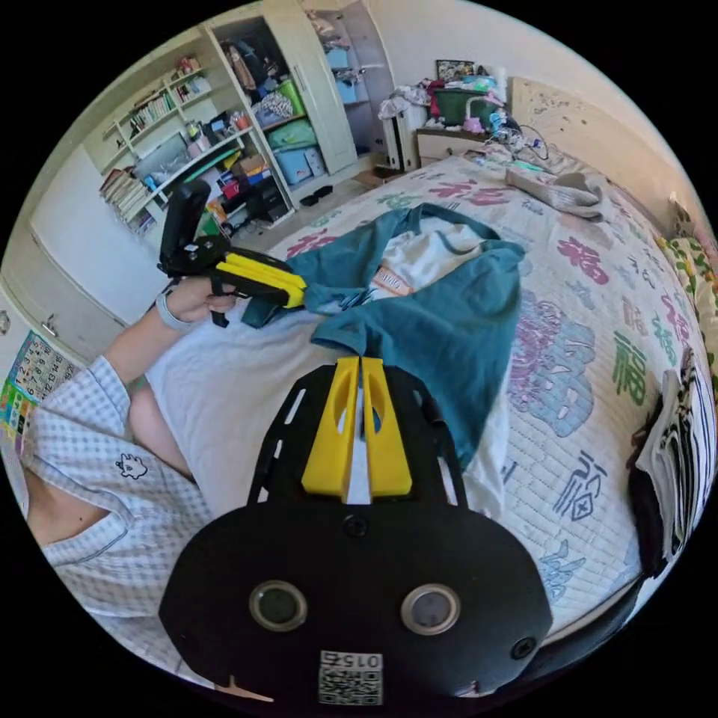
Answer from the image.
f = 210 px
The camera sees the t-shirt near (449, 321) at a depth of 18.9 centimetres.
In this image, the depth of pixel (209, 435) is roughly 21.9 centimetres.
In terms of distance to the camera, between pixel (407, 528) and pixel (251, 418) the larger belongs to pixel (251, 418).
Given pixel (326, 484) and pixel (462, 267), the farther one from the lens is pixel (462, 267).
The distance of the t-shirt near (449, 321) from pixel (251, 418) is about 23.5 centimetres.
The estimated depth of pixel (477, 422) from the camera is 15.0 centimetres.
Pixel (271, 347) lies at roughly 25.2 centimetres from the camera.
